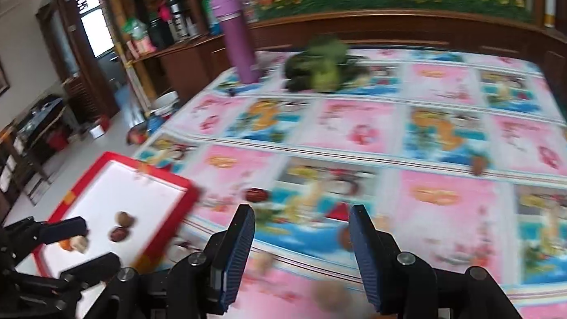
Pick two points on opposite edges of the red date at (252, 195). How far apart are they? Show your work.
Actual size ~ 3.1 cm
Opposite edges: (243, 195), (270, 195)
Size in the image = 270 - 243 = 27 px
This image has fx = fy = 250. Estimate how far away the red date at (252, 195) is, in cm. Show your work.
Depth = focal length * actual size / size in the image = 250 * 3.1 / 27 = 28.7 cm
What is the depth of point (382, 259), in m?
0.075
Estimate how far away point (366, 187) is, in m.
0.271
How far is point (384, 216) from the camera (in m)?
0.236
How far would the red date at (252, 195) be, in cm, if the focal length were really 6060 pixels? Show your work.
Depth = focal length * actual size / size in the image = 6060 * 3.1 / 27 = 695.8 cm
